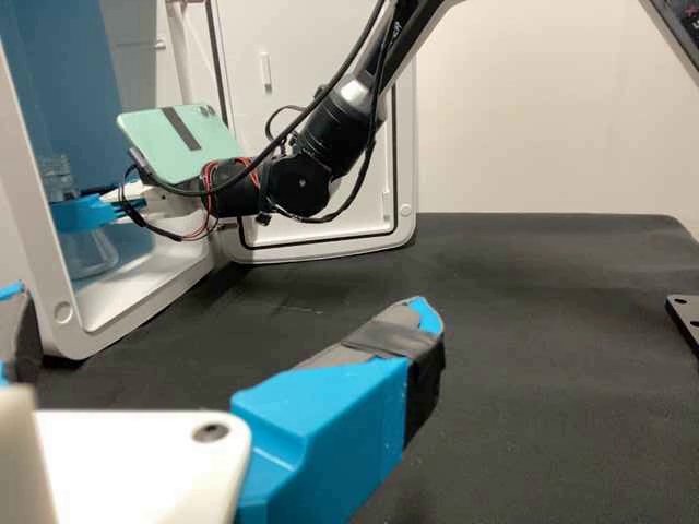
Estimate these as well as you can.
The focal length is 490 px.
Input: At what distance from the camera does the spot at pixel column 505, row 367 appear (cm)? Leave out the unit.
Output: 39.7
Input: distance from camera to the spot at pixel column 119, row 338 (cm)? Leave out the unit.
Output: 47.2
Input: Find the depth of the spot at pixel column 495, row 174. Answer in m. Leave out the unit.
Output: 0.739
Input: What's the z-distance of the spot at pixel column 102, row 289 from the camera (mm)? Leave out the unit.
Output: 526
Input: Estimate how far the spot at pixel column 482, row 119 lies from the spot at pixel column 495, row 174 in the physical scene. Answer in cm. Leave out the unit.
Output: 8.3
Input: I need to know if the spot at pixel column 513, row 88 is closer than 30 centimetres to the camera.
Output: No
